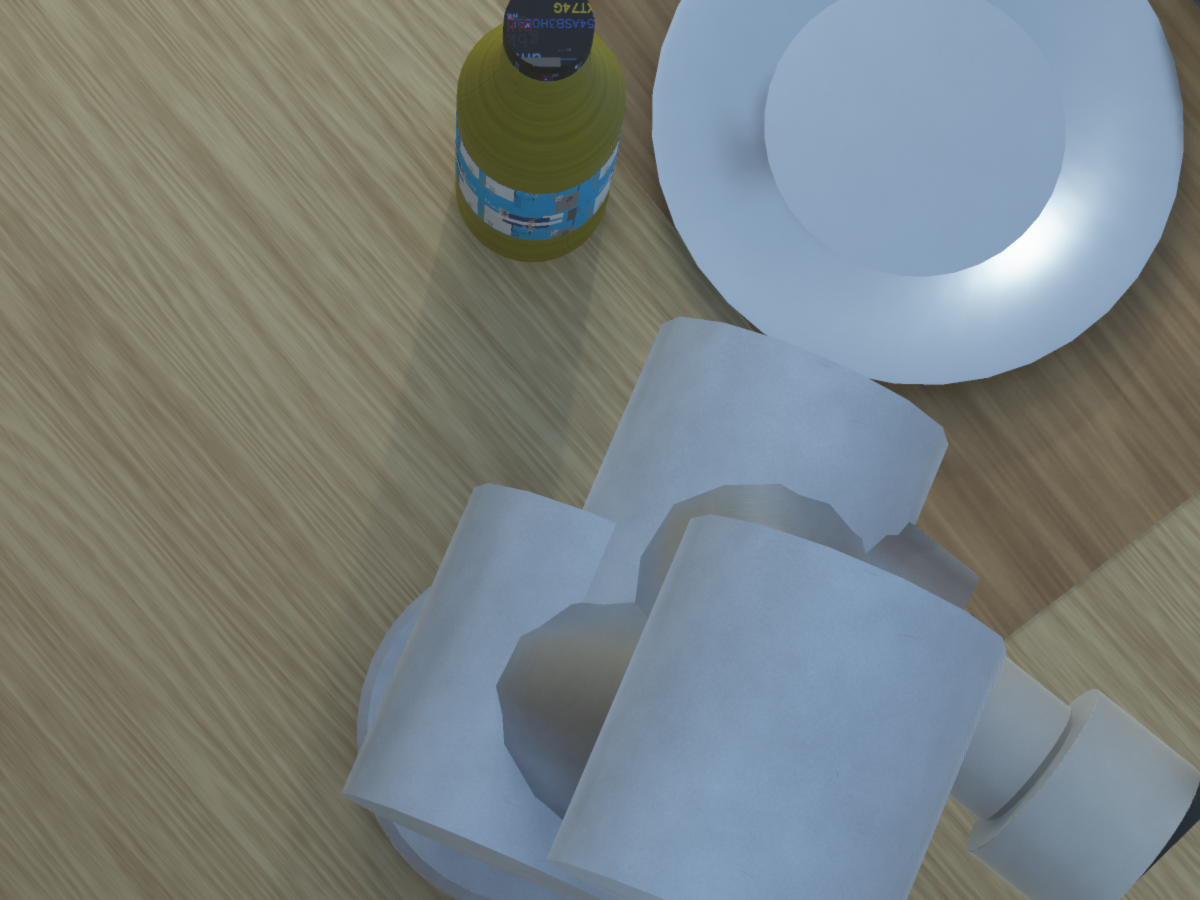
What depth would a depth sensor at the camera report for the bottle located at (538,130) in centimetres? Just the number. 124
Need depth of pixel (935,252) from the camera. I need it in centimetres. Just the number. 141
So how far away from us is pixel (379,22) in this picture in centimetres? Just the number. 142
